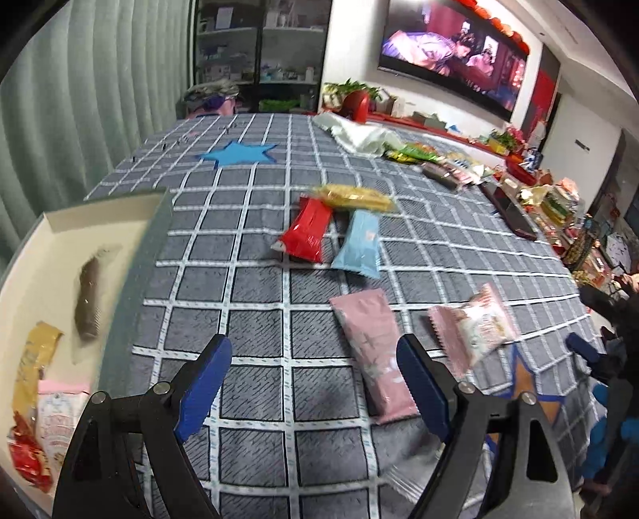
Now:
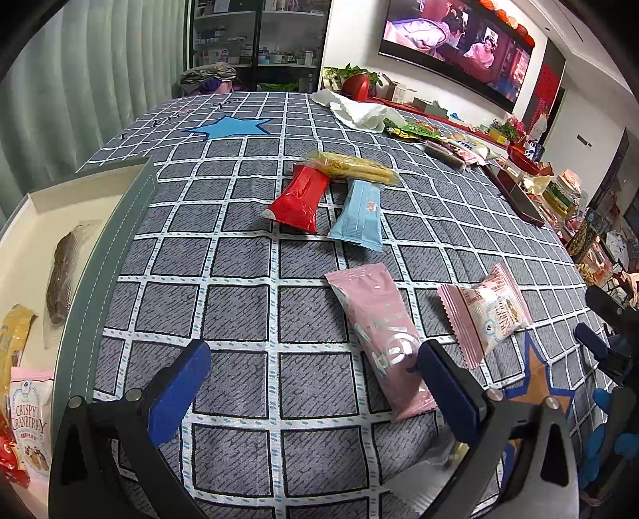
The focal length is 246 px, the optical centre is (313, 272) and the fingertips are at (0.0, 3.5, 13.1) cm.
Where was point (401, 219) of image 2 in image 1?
[398, 245]
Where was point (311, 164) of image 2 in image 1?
[316, 196]
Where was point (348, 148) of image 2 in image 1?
[349, 177]
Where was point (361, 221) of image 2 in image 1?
[361, 251]
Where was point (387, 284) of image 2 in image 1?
[383, 306]
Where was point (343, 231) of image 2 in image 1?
[345, 261]
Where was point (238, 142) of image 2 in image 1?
[247, 170]
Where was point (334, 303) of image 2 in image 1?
[337, 324]
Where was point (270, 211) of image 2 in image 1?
[280, 243]
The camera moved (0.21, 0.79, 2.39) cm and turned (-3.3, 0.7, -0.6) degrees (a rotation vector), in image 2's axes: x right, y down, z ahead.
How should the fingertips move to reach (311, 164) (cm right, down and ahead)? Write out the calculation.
In image 1: (316, 196)
Lens distortion: too large to triangulate
Depth ≈ 18.9 cm
Right of the camera ≈ -0.1 cm
Down from the camera ≈ -8.9 cm
Offset = (right, down, depth) − fingertips = (-0.1, -8.9, 18.9) − (0.0, 3.5, 13.1) = (-0.1, -12.4, 5.8) cm
If I closed now, would that point be between the fingertips? no
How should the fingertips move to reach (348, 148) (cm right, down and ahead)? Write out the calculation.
In image 1: (349, 177)
Lens distortion: too large to triangulate
Depth ≈ 24.9 cm
Right of the camera ≈ 3.9 cm
Down from the camera ≈ -13.8 cm
Offset = (right, down, depth) − fingertips = (3.9, -13.8, 24.9) − (0.0, 3.5, 13.1) = (3.9, -17.3, 11.8) cm
If I closed now, would that point be between the fingertips? no
